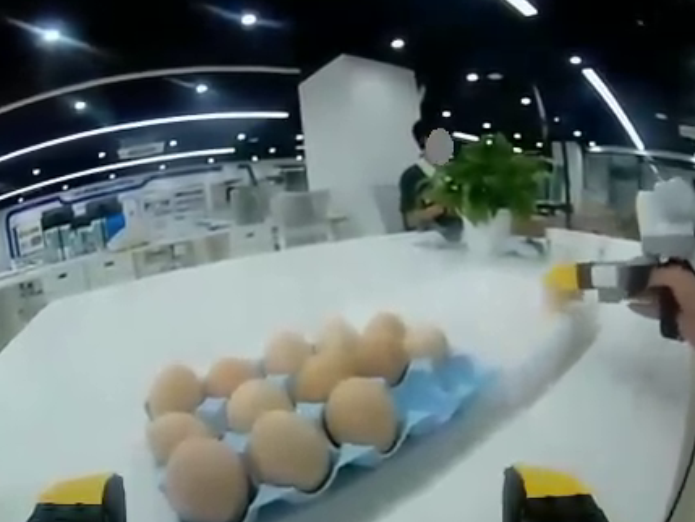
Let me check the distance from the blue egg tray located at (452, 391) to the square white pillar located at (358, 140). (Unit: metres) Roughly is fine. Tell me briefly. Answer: 3.6 m or so.
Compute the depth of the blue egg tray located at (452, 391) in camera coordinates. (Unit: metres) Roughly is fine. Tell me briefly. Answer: Maybe 0.2 m.
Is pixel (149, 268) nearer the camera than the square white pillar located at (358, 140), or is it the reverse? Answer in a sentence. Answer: It's pixel (149, 268).
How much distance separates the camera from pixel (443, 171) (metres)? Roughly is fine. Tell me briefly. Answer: Roughly 1.0 m.
